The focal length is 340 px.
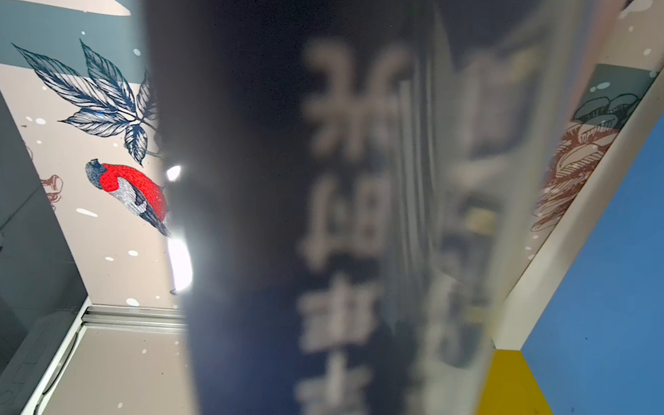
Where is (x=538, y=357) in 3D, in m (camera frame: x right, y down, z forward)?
(0.269, 0.182, 0.474)

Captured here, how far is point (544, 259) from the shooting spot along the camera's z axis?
0.679m

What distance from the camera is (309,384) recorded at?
0.501 ft

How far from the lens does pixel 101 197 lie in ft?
2.041

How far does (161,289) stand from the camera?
77.7 centimetres

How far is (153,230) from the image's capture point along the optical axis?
0.672 meters

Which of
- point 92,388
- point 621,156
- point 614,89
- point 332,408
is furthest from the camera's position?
point 92,388

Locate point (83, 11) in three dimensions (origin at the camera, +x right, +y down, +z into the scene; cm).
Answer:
(-33.1, -24.5, 42.5)

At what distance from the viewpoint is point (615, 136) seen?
53.6cm

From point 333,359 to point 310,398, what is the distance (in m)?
0.042

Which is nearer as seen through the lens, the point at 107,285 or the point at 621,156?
the point at 621,156

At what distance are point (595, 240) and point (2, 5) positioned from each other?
77.5 cm

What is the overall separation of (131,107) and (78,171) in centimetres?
17.3

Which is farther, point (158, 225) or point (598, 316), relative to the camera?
point (158, 225)

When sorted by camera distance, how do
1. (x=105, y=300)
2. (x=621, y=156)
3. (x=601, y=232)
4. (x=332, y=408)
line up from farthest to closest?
(x=105, y=300) > (x=621, y=156) > (x=601, y=232) > (x=332, y=408)

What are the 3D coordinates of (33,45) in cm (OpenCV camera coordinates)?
(-41.9, -21.3, 45.2)

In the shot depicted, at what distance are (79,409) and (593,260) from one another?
2.945 ft

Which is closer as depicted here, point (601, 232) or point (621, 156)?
point (601, 232)

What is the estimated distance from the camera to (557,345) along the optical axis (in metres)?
0.439

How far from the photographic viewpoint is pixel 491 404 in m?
0.442

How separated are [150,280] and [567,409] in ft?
2.465

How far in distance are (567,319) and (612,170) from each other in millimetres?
267

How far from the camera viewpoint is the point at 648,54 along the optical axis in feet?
1.501
